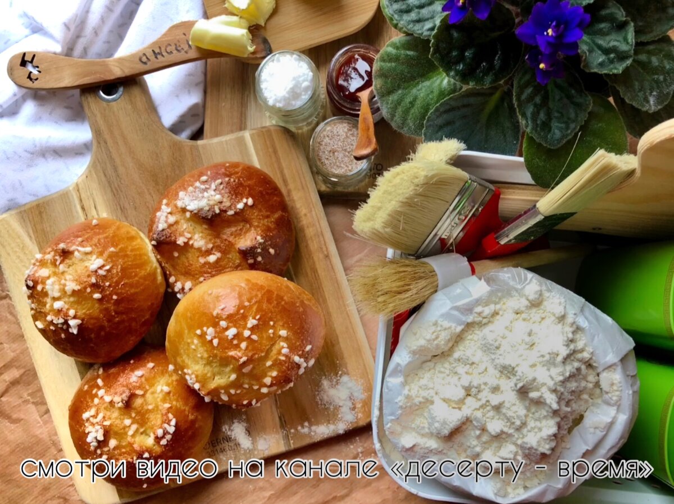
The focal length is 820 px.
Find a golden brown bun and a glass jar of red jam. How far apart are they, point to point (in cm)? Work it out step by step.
Golden brown bun: pixel (254, 342), depth ≈ 53.5 cm
Glass jar of red jam: pixel (351, 80), depth ≈ 58.2 cm
Offset across the image ≈ 19.2 cm
Depth offset = 58.2 - 53.5 = 4.7 cm
Total distance = √(offset across the image² + depth offset²) = √(19.2² + 4.7²) = 19.8 cm
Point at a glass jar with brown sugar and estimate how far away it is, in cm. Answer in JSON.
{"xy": [337, 153], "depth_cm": 58.5}
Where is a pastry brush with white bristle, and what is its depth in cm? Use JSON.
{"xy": [435, 275], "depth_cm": 51.0}
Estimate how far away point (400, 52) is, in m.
0.495
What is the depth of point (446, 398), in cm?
49.7
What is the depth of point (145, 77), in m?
0.608
